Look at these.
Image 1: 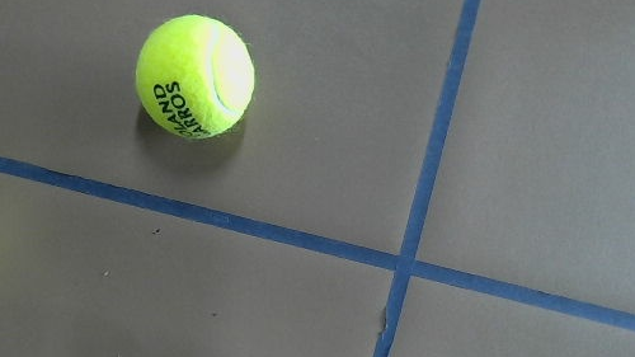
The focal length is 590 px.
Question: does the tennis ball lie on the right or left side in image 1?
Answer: left

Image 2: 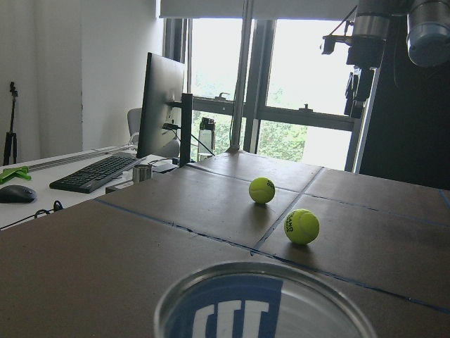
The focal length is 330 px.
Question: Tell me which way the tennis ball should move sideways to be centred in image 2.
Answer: left

